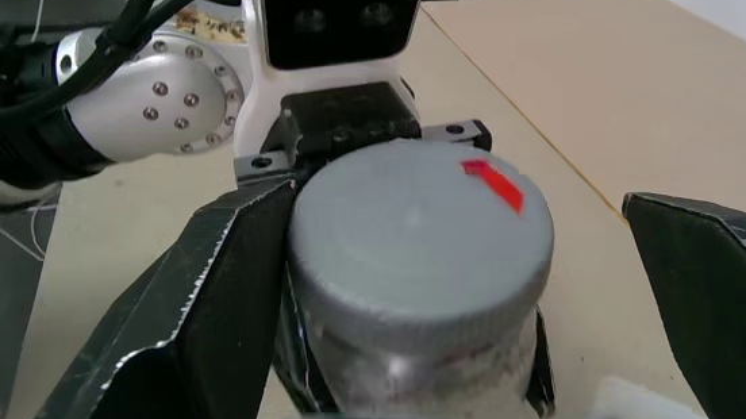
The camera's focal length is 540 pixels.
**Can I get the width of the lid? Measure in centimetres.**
4.5

